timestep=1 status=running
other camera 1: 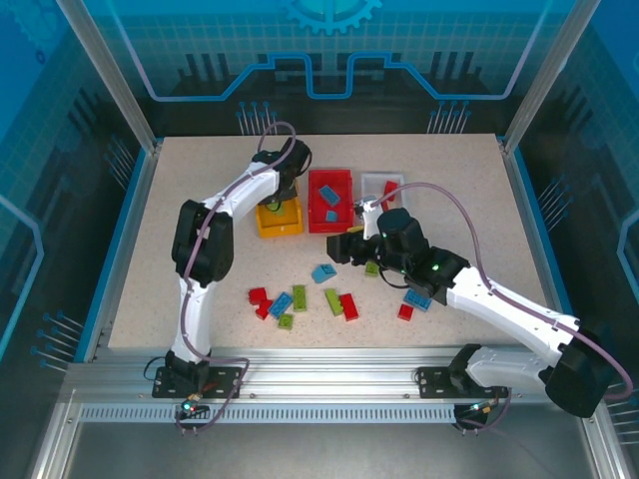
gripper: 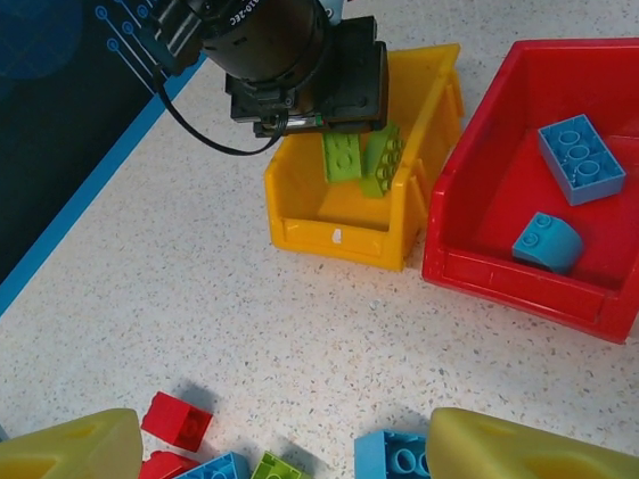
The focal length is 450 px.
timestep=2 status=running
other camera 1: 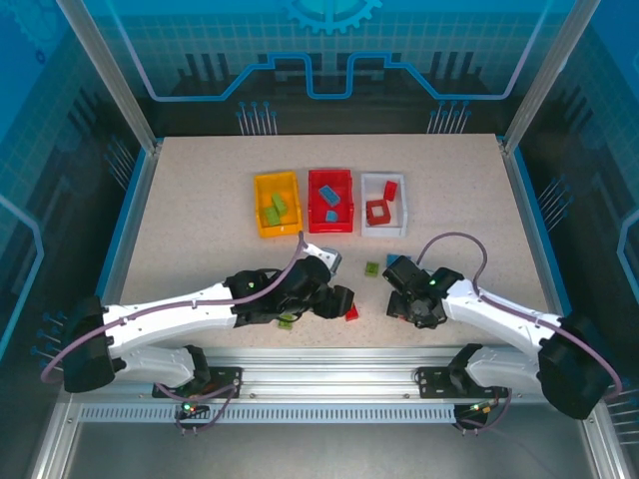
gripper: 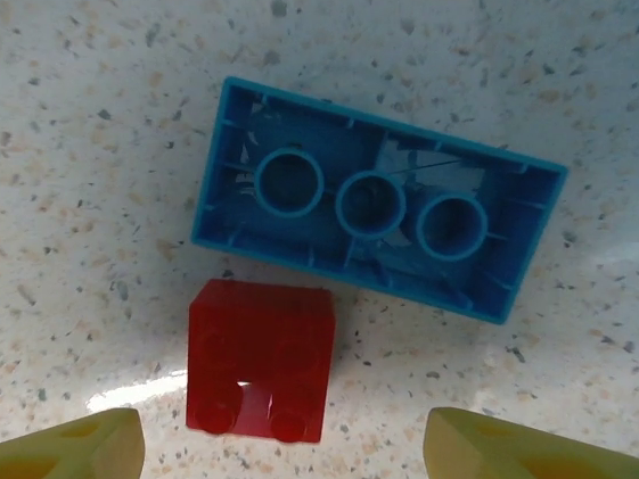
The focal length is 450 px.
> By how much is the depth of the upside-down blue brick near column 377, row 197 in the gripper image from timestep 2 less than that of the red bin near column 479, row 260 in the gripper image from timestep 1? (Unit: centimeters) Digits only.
18.4
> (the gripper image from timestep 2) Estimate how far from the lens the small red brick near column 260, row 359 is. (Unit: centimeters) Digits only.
9.6
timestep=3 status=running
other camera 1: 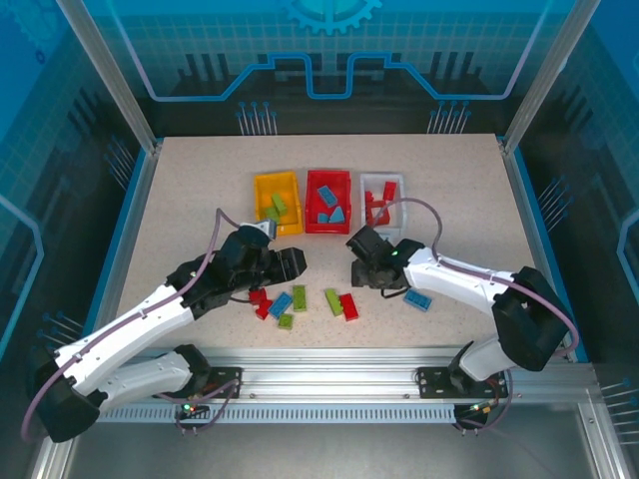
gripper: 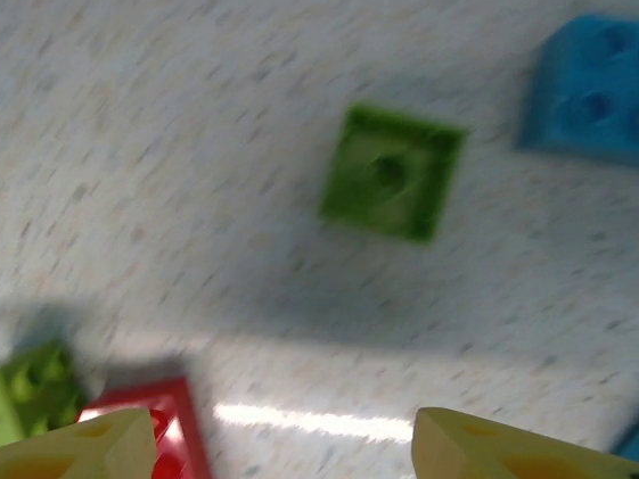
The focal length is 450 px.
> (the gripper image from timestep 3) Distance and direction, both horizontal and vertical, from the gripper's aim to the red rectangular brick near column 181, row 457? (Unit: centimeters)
left: 3.0 and down: 3.9
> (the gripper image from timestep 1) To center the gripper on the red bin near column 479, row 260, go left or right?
right
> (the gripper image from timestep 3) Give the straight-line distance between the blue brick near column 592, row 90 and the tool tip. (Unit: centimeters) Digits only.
11.4
